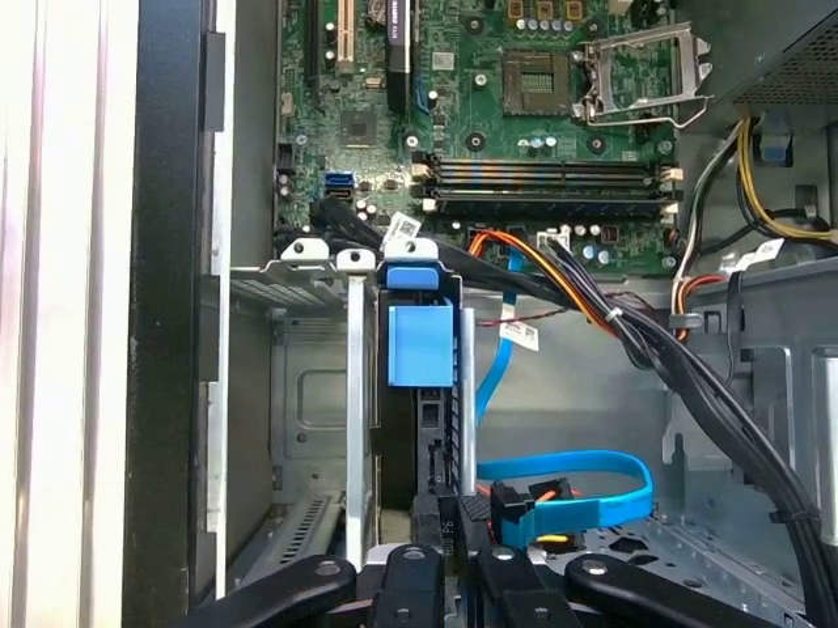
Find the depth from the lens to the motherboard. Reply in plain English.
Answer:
I'd say 12.0in.
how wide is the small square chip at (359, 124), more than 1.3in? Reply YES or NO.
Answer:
NO.
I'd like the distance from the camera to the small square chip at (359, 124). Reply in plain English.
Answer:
Maybe 12.3in.
